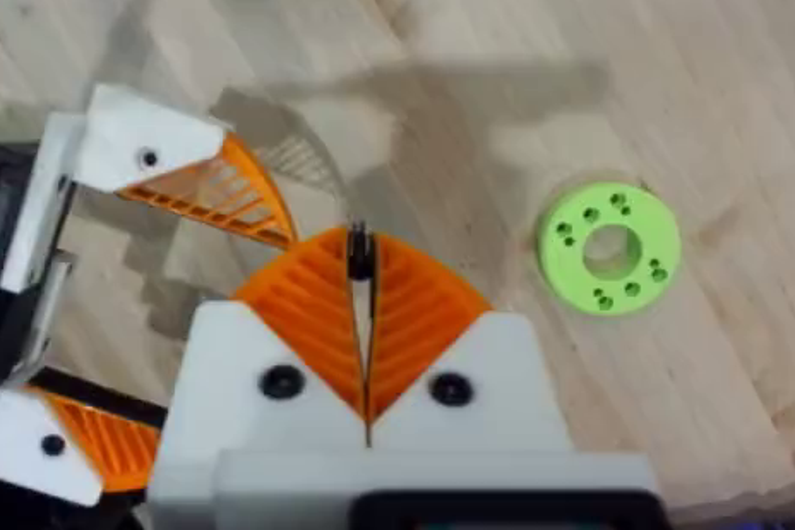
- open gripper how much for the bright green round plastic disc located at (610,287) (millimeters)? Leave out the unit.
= 89
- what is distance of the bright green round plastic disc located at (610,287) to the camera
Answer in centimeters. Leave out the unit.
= 40.9
